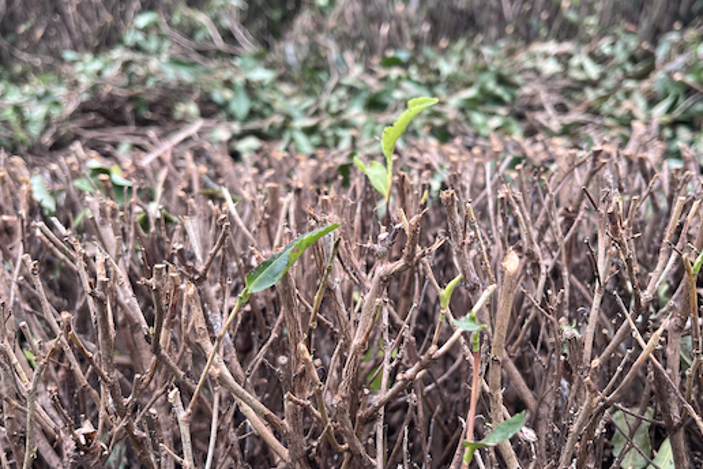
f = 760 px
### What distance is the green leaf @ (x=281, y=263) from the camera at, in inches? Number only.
10.9

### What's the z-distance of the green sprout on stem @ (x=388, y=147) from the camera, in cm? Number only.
34.7

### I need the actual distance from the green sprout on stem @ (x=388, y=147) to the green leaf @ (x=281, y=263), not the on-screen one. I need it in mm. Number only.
96

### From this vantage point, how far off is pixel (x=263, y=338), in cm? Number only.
37.8

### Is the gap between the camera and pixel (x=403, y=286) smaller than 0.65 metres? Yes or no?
yes

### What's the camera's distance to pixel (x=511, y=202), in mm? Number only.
366

